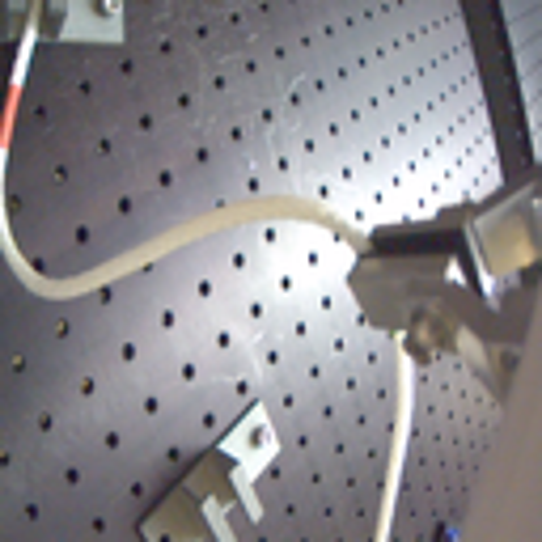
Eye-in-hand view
How far does the camera sit from point <213, 463>? Tell me briefly.

From where the picture was taken, point <213, 463> is about 23.6 cm away.

How far does the camera sit from point <124, 467>? Tell me briefly.

From where the picture was taken, point <124, 467> is about 21.4 cm away.

How far does the camera sit from point <429, 514>? Tell me briefly.

From where the picture was taken, point <429, 514> is about 37.3 cm away.

How far does the camera sit from point <179, 374>? Tell me briefly.

From where the picture was taken, point <179, 374> is about 23.3 cm away.

How far does the camera sit from point <163, 353>? Tell me briefly.

From where the picture was taken, point <163, 353> is about 22.7 cm away.

How far does the camera sit from point <213, 306>? Tell me briefly.

From where the picture was taken, point <213, 306> is about 24.4 cm away.

How far would I have to move to get from point <463, 192> to point <163, 353> in a straight line? Tell me briefly.

From point <463, 192> to point <163, 353> it is 30.8 cm.

Give me the direct distance from point <179, 374> to point <213, 463>. Tell me briefly.

The estimated distance from point <213, 463> to point <179, 374> is 4.2 cm.

